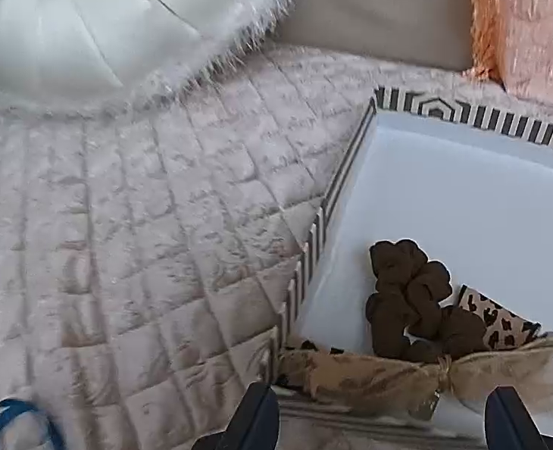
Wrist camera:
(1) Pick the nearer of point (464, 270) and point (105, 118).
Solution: Checking point (464, 270) against point (105, 118), the one with less depth is point (464, 270).
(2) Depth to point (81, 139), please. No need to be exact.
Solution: The camera's distance to point (81, 139) comes out to 0.37 m.
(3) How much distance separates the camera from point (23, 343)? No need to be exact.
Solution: In this image, the depth of point (23, 343) is roughly 0.24 m.
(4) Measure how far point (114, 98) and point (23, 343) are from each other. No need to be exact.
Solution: Point (114, 98) and point (23, 343) sit about 0.21 m from each other.
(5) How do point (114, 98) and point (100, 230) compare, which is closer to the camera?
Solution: Between point (114, 98) and point (100, 230), the one more in the foreground is point (100, 230).
